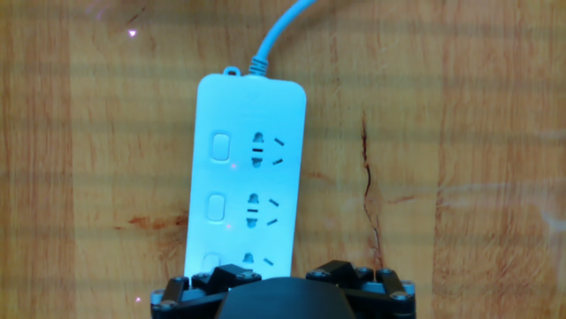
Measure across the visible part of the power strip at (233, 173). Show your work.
Actual span ≈ 7.4 cm
Endpoints: (192, 170), (299, 178)
Span in the image = √((299 − 192)² + (178 − 170)²) = 107 px
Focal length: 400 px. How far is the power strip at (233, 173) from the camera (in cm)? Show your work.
Depth = focal length × actual span ÷ span in the image = 400 × 7.4 ÷ 107 = 27.7 cm
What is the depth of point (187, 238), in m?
0.277
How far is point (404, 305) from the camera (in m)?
0.131
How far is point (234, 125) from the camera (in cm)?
27.0
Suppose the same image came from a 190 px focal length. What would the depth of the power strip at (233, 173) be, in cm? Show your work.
Depth = focal length × actual span ÷ span in the image = 190 × 7.4 ÷ 107 = 13.1 cm
